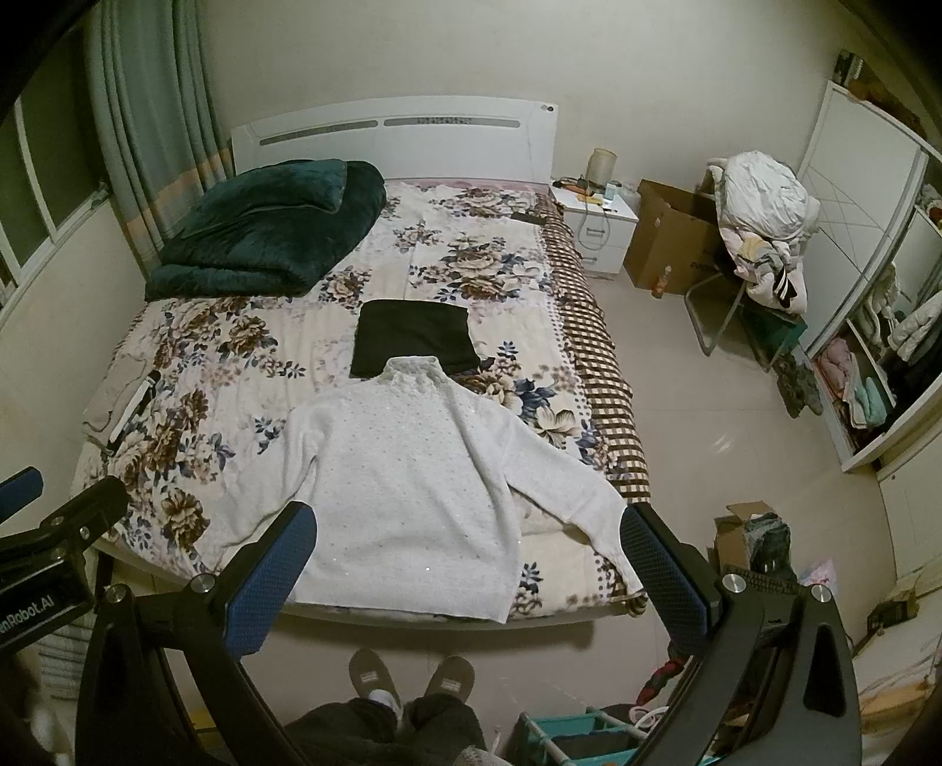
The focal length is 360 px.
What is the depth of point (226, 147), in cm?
134.8
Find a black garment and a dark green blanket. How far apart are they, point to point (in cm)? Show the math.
Black garment: pixel (390, 328), depth ≈ 91.2 cm
Dark green blanket: pixel (263, 235), depth ≈ 98.6 cm
Gap in the image plane ≈ 60.9 cm
Depth gap = 98.6 - 91.2 = 7.4 cm
Straight-line distance = √(gap in the image plane² + depth gap²) = √(60.9² + 7.4²) = 61.3 cm
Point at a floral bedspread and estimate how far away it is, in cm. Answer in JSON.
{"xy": [236, 363], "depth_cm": 86.6}
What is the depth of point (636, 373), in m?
1.541
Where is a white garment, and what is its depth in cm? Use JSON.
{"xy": [407, 464], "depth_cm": 73.2}
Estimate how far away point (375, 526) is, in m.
0.659
